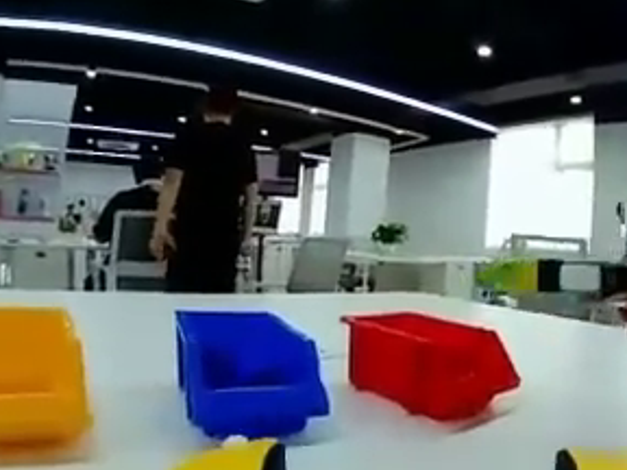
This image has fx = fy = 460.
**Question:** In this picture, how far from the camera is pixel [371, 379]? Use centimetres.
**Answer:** 48.5 centimetres

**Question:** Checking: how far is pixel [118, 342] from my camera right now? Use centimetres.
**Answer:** 60.6 centimetres

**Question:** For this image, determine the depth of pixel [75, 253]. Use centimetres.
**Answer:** 295.1 centimetres

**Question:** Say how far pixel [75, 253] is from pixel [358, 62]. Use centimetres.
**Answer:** 323.5 centimetres

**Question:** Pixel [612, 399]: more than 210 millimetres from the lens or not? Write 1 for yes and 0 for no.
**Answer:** 1

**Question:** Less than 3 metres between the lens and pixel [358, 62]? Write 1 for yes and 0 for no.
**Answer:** 0

